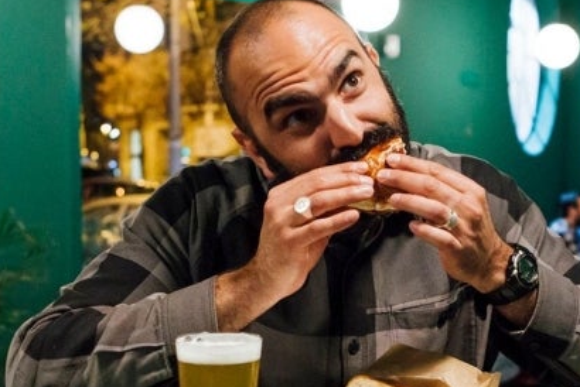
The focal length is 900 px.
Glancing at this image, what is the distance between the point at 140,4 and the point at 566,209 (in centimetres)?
463

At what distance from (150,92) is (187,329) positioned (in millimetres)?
4608

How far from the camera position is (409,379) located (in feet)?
4.55

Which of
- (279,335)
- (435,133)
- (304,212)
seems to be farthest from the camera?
(435,133)

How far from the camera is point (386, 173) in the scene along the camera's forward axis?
4.42 feet

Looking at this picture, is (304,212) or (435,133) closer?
(304,212)

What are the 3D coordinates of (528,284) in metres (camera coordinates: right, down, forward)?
(0.37, 0.14, 1.41)

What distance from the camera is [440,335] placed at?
1.73 m

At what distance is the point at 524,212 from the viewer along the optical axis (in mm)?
1799

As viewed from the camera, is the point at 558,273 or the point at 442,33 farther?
the point at 442,33

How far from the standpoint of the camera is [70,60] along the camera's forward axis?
4.97m

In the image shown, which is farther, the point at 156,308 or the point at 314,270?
the point at 314,270

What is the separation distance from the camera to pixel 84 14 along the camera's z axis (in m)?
5.25

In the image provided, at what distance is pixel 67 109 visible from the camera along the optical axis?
4969 mm

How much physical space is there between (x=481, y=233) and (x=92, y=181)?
431 cm

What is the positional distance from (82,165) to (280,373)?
148 inches

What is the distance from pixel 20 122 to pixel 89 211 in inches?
32.4

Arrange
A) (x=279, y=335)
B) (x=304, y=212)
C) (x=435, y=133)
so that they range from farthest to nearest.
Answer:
1. (x=435, y=133)
2. (x=279, y=335)
3. (x=304, y=212)

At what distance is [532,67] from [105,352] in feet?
29.4

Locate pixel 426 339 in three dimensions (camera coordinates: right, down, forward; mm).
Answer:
(260, 278, 1713)

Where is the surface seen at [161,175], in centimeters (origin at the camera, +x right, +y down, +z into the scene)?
(-85, -12, 607)

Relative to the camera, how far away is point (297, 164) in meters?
1.69

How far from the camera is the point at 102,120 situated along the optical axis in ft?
18.0
